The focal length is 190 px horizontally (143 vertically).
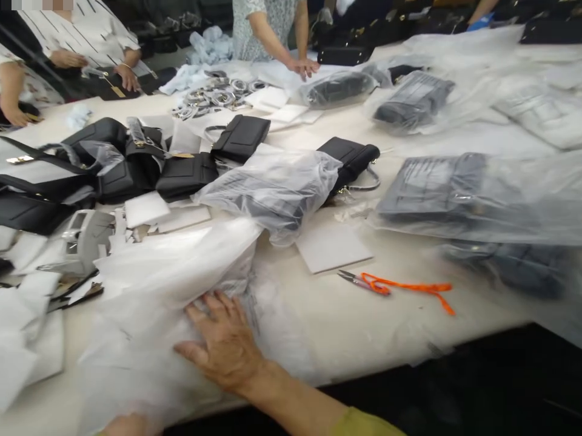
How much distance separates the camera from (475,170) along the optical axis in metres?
0.429

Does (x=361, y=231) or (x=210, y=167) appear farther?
(x=210, y=167)

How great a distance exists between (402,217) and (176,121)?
735 mm

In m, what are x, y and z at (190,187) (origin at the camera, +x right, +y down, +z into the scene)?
(-0.253, -0.100, 0.432)

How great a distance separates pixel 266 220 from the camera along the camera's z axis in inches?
15.47

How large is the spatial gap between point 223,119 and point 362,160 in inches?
22.46

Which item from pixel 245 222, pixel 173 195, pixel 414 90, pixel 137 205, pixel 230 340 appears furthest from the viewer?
pixel 414 90

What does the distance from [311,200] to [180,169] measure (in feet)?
1.217

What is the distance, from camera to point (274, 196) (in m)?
0.391

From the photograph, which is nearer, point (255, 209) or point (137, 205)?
point (255, 209)

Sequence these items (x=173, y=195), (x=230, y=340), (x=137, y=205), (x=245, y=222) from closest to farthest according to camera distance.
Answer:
1. (x=230, y=340)
2. (x=245, y=222)
3. (x=173, y=195)
4. (x=137, y=205)

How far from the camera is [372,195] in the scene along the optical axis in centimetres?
54.7

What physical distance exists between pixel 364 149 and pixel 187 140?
55.7 centimetres

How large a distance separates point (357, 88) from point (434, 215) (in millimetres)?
758

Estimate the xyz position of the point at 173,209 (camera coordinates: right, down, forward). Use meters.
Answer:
(-0.338, -0.032, 0.494)

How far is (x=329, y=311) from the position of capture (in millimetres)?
390

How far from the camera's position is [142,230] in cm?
48.6

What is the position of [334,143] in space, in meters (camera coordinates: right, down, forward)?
(0.120, -0.285, 0.542)

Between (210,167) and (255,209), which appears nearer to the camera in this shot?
(255,209)

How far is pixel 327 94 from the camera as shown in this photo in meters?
0.711

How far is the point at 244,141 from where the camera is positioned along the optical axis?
57.4 cm

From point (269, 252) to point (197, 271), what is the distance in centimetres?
18.6

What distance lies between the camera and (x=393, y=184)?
0.471 metres
